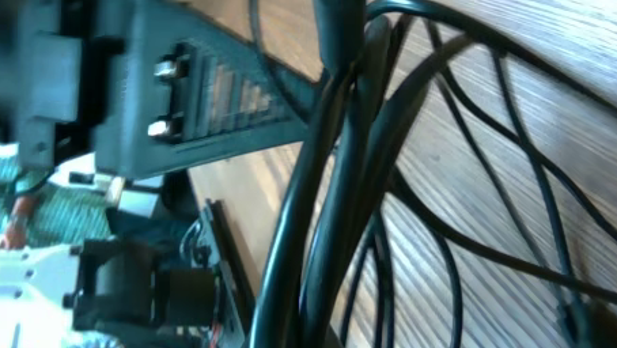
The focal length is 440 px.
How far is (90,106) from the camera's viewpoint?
15.4 centimetres

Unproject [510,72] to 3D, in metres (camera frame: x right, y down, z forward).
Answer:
(0.108, -0.054, 0.237)

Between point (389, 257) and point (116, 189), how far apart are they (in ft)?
7.34

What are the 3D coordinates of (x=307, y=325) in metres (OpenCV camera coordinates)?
(0.000, 0.024, 0.071)

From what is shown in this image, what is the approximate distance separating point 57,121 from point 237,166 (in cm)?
40.7

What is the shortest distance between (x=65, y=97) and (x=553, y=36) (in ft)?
0.72

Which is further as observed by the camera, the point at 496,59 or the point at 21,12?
the point at 496,59

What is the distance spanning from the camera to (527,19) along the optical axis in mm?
233

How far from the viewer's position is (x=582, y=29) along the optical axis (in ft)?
0.68

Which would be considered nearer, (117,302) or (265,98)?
(265,98)

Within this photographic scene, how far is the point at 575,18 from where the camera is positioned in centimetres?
21.2

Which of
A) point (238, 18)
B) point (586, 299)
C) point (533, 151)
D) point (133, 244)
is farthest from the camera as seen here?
point (238, 18)

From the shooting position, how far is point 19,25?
141mm

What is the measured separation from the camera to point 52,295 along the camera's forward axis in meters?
0.36

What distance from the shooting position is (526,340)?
0.680ft

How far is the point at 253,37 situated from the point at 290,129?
1.482 feet

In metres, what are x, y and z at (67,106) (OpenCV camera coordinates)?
(-0.081, -0.023, 0.145)

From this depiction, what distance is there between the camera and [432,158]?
0.28m

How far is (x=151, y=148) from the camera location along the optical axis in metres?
0.16

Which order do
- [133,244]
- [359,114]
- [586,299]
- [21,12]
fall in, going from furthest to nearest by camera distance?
[133,244]
[586,299]
[21,12]
[359,114]

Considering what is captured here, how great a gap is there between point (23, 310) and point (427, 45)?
0.38m

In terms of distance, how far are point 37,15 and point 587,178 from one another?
22.3 cm

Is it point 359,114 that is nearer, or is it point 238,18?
point 359,114
